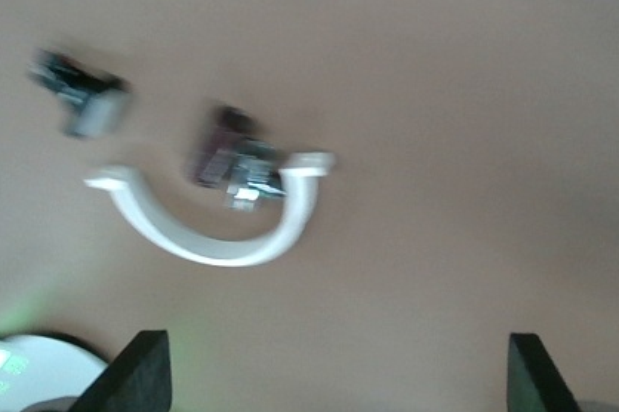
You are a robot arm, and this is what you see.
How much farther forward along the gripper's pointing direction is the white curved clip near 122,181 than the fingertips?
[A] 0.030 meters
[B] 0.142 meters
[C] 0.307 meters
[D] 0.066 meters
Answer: C
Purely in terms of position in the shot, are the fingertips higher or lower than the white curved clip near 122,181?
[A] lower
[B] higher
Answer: A
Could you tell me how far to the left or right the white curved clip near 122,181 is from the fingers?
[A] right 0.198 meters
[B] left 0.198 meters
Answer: B
